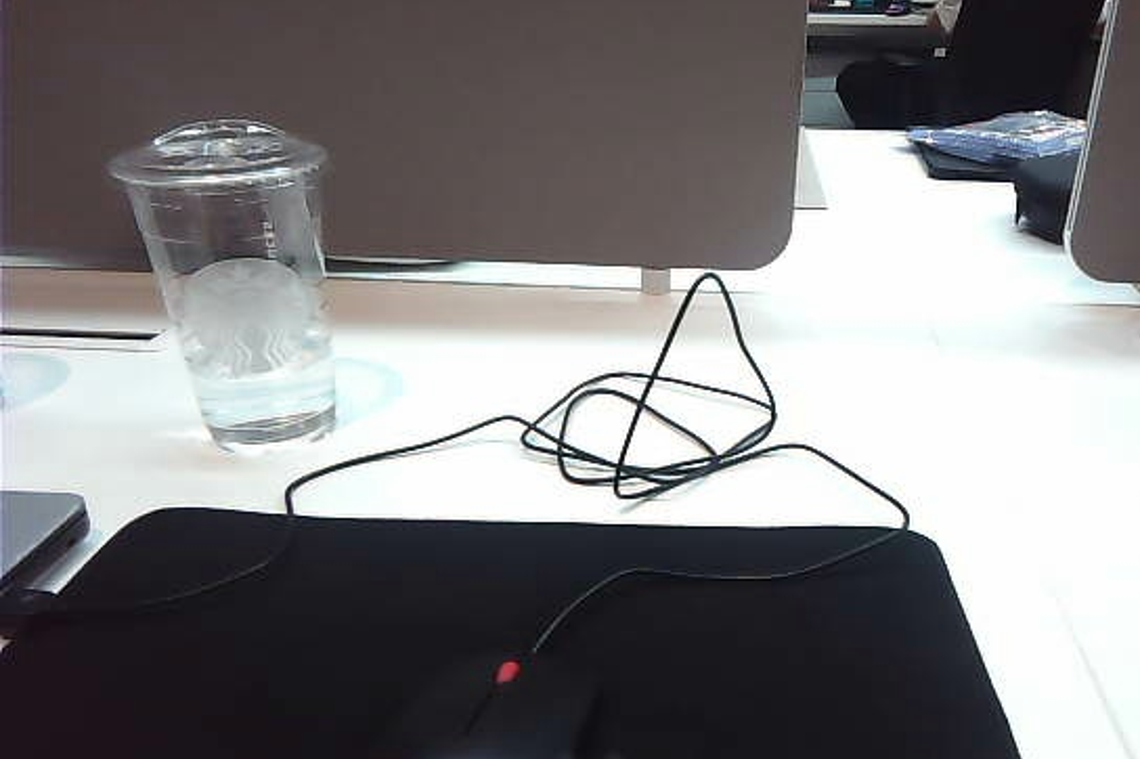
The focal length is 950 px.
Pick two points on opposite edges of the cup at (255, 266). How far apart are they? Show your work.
Real size ~ 16.6 cm
Endpoints: (202, 122), (319, 435)
Size in the image = sqrt((319 - 202)**2 + (435 - 122)**2) = 334 px
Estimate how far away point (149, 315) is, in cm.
67.0
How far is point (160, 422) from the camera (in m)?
0.525
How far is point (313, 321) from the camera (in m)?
0.486
